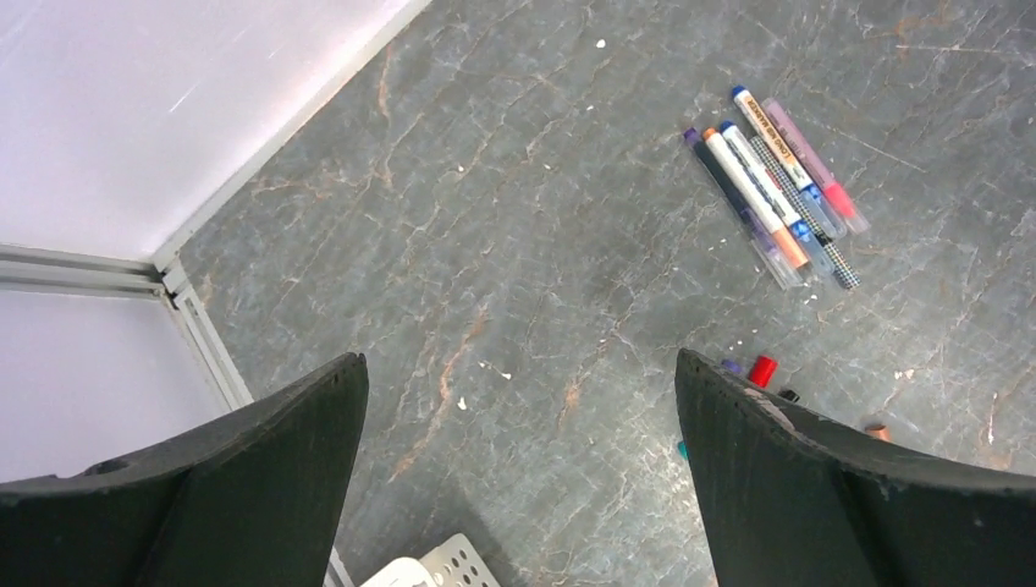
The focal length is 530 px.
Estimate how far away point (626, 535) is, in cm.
40.7
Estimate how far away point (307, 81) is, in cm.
51.7
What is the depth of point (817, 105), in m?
0.39
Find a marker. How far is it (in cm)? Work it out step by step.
Pixel: (789, 131)
Edge pixels: (767, 99), (862, 232)
Apparent size = sqrt((862 - 767)^2 + (232 - 99)^2) = 163 px
Actual size: about 11.8 cm
Depth = focal length * actual size / apparent size = 530 * 11.8 / 163 = 38.4 cm
